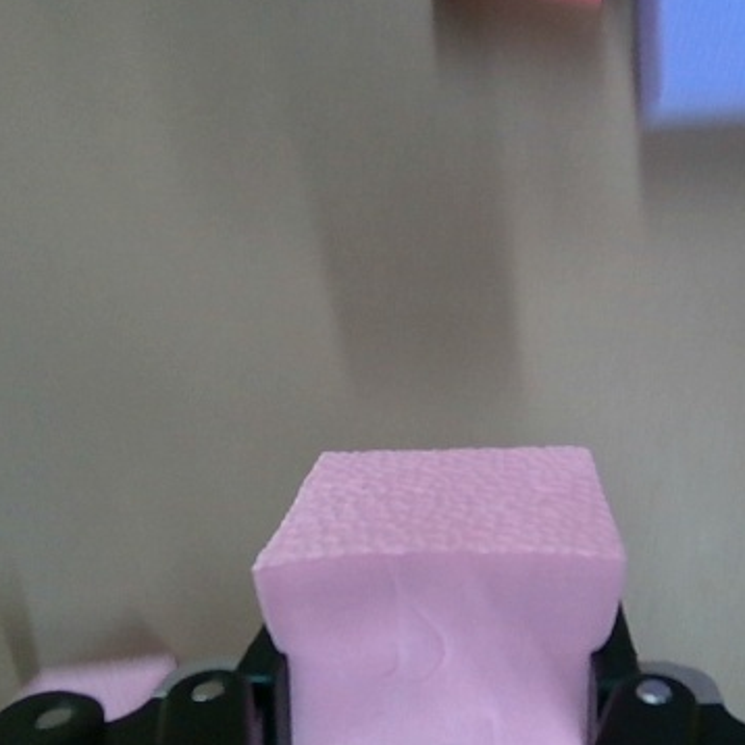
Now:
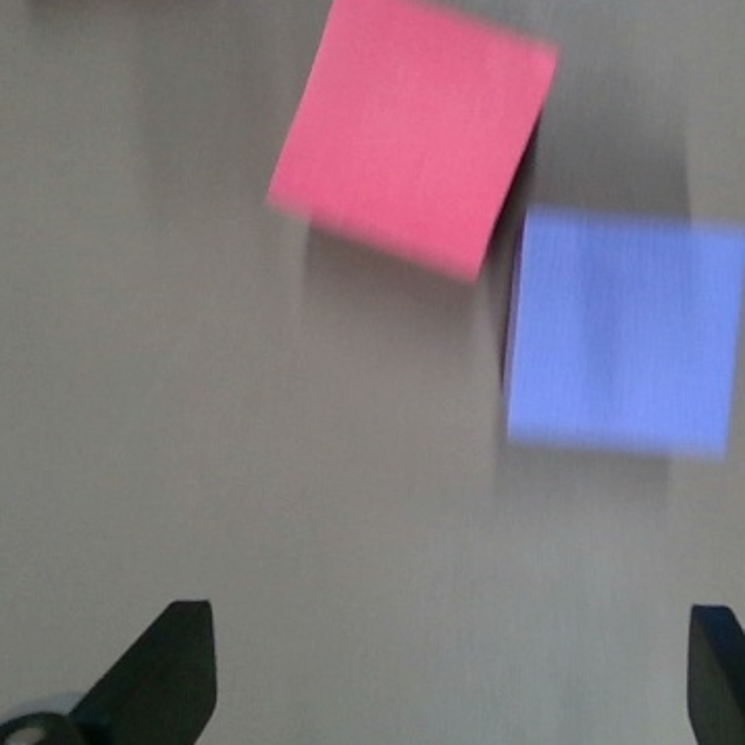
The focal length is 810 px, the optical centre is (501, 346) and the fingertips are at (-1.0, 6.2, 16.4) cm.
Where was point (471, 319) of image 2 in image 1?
[600, 44]
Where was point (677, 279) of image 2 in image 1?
out of view
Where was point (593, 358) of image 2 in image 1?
[741, 10]
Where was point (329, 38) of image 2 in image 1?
out of view
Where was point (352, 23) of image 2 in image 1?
out of view
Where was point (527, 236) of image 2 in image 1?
out of view
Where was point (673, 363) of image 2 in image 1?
out of view
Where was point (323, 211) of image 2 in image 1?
out of view
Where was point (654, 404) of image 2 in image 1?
out of view
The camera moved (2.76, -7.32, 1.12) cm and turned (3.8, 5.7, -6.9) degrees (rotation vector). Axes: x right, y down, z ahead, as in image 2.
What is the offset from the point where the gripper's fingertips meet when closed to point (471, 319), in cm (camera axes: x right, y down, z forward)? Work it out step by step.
Match in image 1: (600, 44)
Lens distortion: small
Without the rotation = (600, 44) rotated by (-3.8, -5.7, 6.9) degrees = (549, 115)
Shift in y = 115 - 319 = -204 px
Pixels from centre = 115 - 346 = -231 px
Depth = (focal length · move down - pixels from centre · move ahead) / shift = (810 · (-7.32) - (-231) · 1.12) / (-204) = (-5929.2 - (-258.72)) / (-204) = -5670.48 / (-204) = 27.8 cm
Right of the camera = (x - centre x) · depth / focal length = (471 - 501) · 27.8 / 810 = -1.0 cm
Down from the camera = (y - centre y) · depth / focal length = (319 - 346) · 27.8 / 810 = -0.9 cm
From the fingertips = (right, down, depth) - fingertips = (-1.0, -0.9, 27.8) - (-1.0, 6.2, 16.4) = (0.0, -7.1, 11.4) cm
Is that point where the fingertips would close? no
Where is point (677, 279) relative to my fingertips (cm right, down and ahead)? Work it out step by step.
Match in image 1: out of view, so can't triangulate
Depth ≈ 21.6 cm
Right of the camera = (x - centre x) · depth / focal length = (677 - 501) · 21.6 / 810 = 4.7 cm
Down from the camera = (y - centre y) · depth / focal length = (279 - 346) · 21.6 / 810 = -1.8 cm
From the fingertips = (right, down, depth) - fingertips = (4.7, -1.8, 21.6) - (-1.0, 6.2, 16.4) = (5.7, -8.0, 5.2) cm
Is that point where the fingertips would close? no
